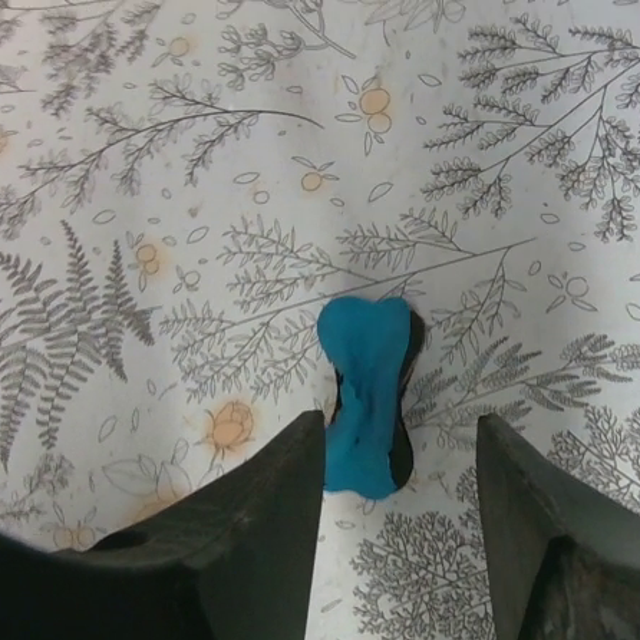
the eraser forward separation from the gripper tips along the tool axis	4.9 centimeters
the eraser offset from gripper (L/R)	1.3 centimeters left
